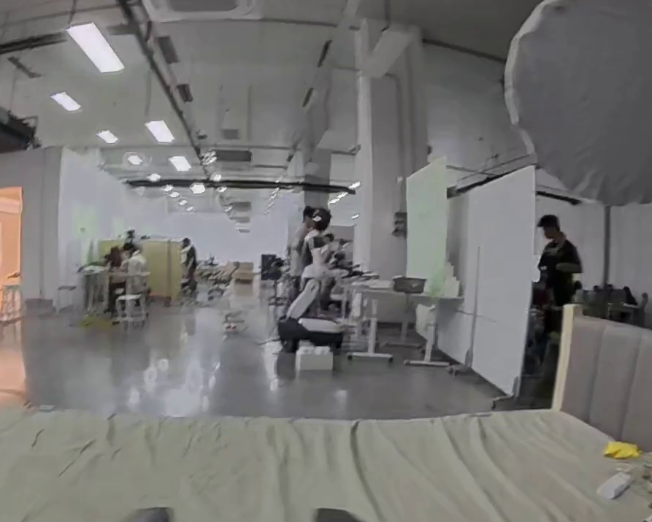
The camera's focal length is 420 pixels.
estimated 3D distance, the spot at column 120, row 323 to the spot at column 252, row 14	4.29 metres
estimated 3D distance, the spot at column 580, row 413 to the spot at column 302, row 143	7.65 metres
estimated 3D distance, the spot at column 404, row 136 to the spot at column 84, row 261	5.90 metres
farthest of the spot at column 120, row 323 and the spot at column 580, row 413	the spot at column 120, row 323
